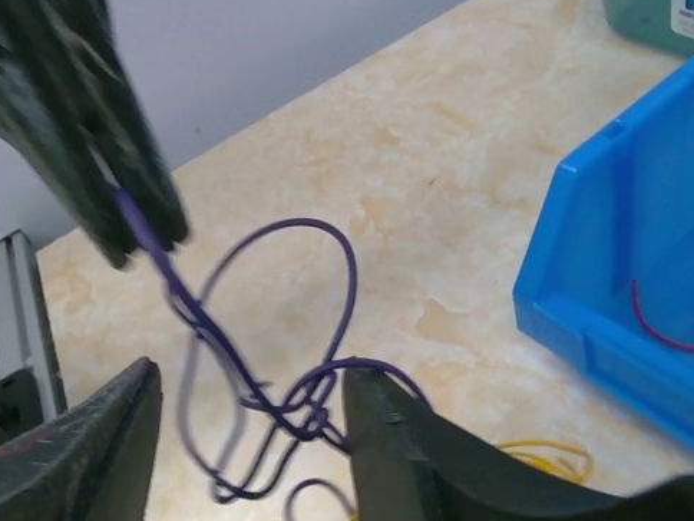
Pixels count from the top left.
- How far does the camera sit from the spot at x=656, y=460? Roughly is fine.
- 30 cm
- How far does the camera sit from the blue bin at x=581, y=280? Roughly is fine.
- 33 cm
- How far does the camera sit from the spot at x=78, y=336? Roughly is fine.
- 47 cm
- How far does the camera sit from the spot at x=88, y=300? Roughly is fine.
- 50 cm
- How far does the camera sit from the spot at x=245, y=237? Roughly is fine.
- 50 cm
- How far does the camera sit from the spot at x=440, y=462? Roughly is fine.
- 8 cm
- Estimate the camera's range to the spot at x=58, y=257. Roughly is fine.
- 56 cm
